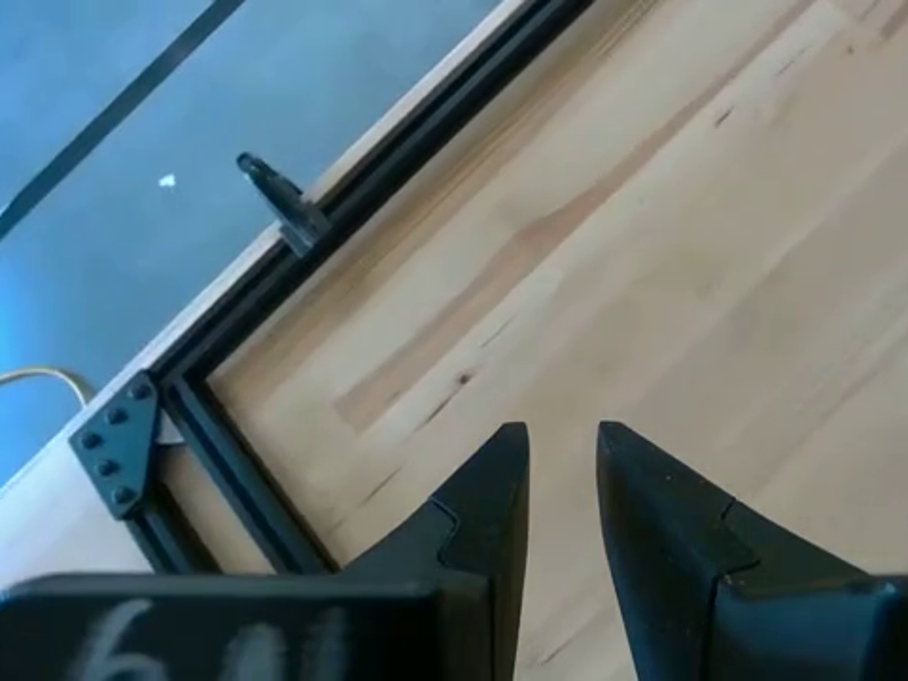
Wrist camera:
<question>How much distance separates the camera from the black frame rail?</question>
<answer>About 343 millimetres</answer>
<question>What lateral correction lines the TCP up with the black frame rail?</question>
<answer>235 millimetres to the left</answer>
